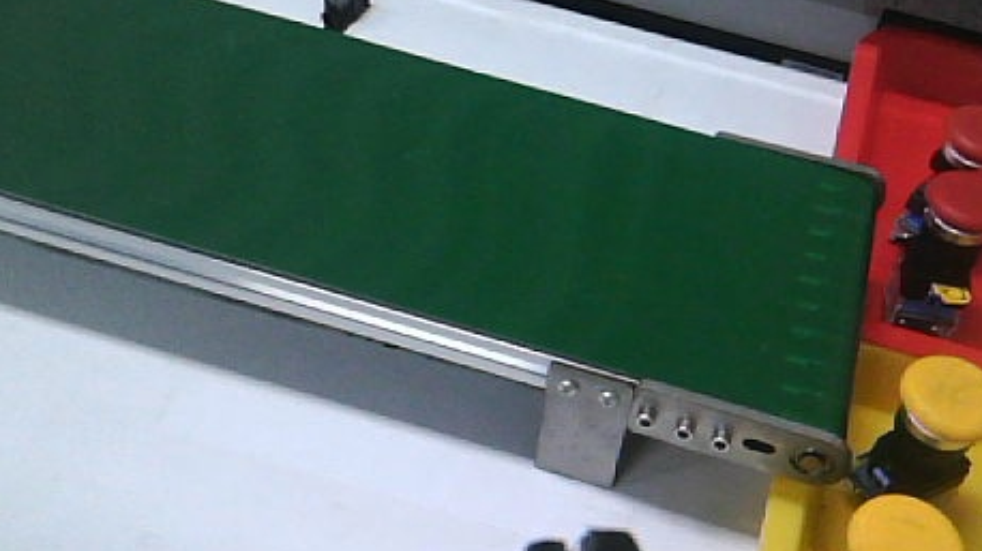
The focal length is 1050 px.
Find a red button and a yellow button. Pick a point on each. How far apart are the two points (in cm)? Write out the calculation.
Red button: at (974, 204), depth ≈ 45.9 cm
Yellow button: at (903, 543), depth ≈ 34.4 cm
Gap across the image ≈ 14.0 cm
Depth gap = 45.9 - 34.4 = 11.5 cm
Distance = sqrt(gap across the image^2 + depth gap^2) = sqrt(14.0^2 + 11.5^2) = 18.1 cm
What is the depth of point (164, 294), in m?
0.477
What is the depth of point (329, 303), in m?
0.399
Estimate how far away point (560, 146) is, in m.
0.466
